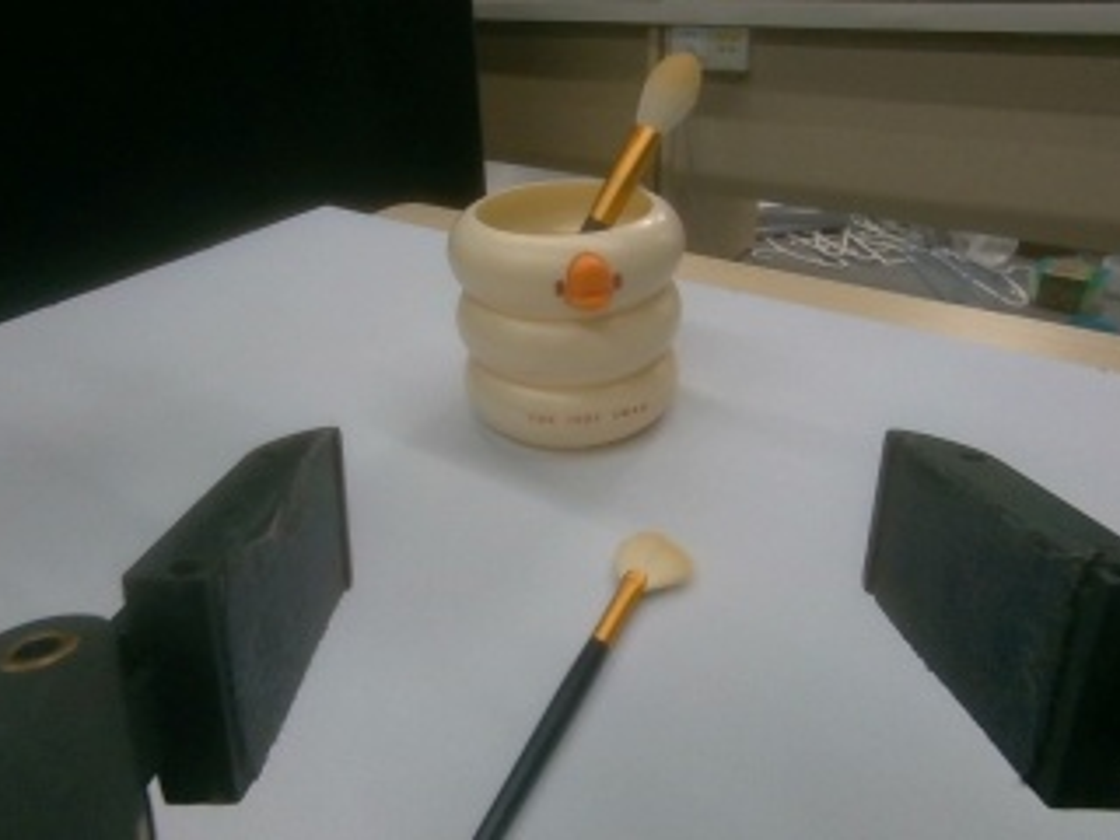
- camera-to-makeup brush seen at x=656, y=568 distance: 270 mm
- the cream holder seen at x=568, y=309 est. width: 94 mm
